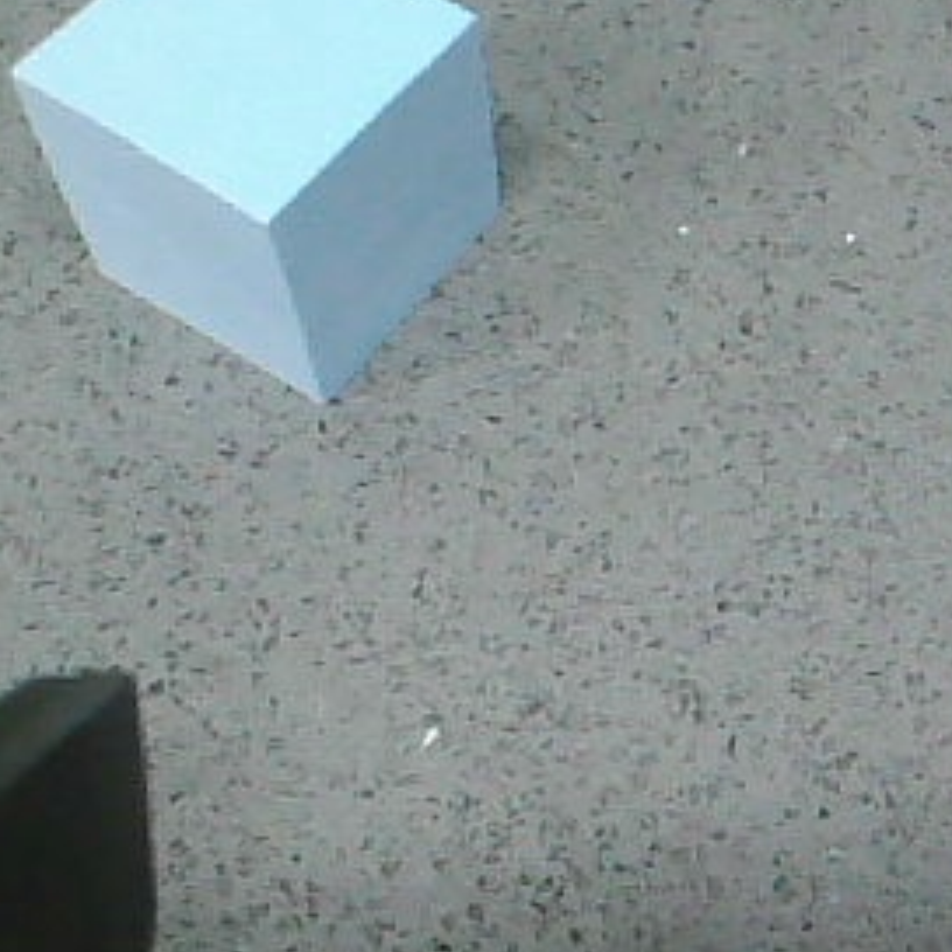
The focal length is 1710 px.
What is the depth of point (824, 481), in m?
0.336
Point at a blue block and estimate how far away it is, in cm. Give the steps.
Position in the image: (264, 113)
Edge pixels: (73, 17), (462, 247)
Size in pixels = √((462 − 73)² + (247 − 17)²) = 452 px
Real size ≈ 8.6 cm
Distance = focal length × real size / size in pixels = 1710 × 8.6 / 452 = 32.5 cm
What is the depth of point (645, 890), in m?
0.293
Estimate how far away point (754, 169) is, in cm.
37.8
